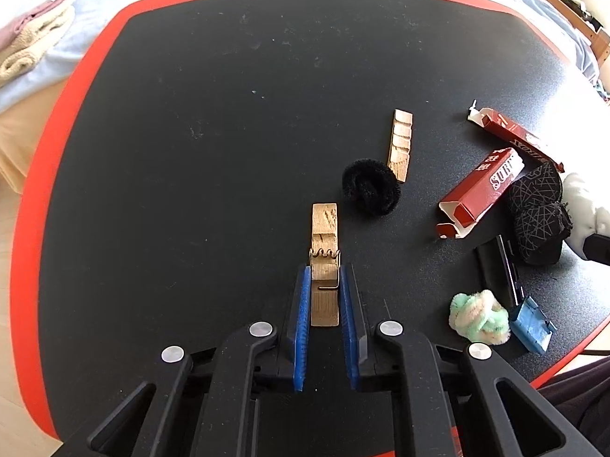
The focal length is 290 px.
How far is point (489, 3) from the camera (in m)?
0.356
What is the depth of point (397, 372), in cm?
6.6
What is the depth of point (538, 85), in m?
0.242
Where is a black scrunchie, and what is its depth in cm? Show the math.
Location: (369, 182)
Edge pixels: (346, 168), (397, 201)
Apparent size = sqrt((397 - 346)^2 + (201 - 168)^2) = 61 px
Actual size ≈ 3.2 cm
Depth = focal length * actual size / apparent size = 290 * 3.2 / 61 = 15.2 cm
